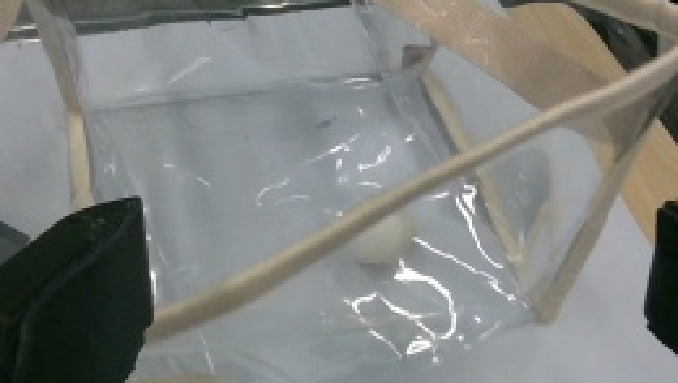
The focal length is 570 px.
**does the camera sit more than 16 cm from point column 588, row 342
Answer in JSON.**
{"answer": true}

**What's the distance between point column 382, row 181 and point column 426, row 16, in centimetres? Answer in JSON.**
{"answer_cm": 12.4}

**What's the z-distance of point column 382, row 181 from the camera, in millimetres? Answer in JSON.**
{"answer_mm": 369}

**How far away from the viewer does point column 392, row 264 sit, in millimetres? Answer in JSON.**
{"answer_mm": 338}

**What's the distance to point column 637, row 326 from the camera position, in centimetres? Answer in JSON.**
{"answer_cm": 33.7}

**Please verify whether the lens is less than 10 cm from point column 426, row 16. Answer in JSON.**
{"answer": false}

